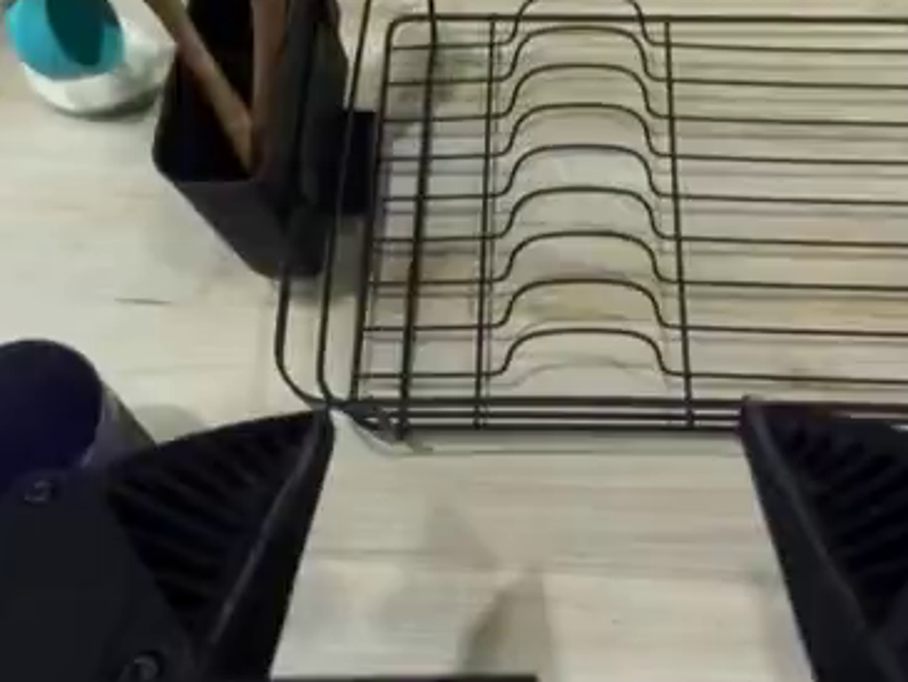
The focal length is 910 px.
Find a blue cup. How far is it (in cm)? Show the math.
Pixel: (60, 18)
Opposite edges: (6, 22), (109, 1)
Apparent size = √((109 - 6)² + (22 - 1)²) = 105 px
Actual size ≈ 5.9 cm
Distance from the camera = focal length · actual size / apparent size = 910 · 5.9 / 105 = 51.1 cm
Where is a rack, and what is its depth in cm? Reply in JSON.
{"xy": [737, 180], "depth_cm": 54.2}
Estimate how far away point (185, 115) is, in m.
0.428
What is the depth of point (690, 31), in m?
0.589
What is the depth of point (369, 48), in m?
0.587
